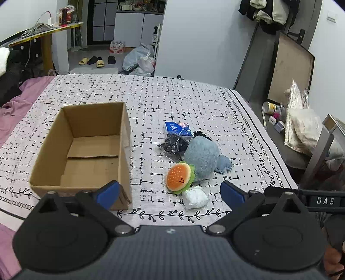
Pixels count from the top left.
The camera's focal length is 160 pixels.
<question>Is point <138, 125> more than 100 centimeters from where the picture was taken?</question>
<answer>No.</answer>
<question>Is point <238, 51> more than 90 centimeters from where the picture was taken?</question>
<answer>Yes.</answer>
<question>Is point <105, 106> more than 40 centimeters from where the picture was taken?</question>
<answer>No.</answer>
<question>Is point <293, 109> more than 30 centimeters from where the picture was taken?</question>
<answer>Yes.</answer>
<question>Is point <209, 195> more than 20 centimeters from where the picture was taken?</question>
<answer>Yes.</answer>
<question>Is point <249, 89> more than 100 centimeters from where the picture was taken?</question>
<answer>Yes.</answer>
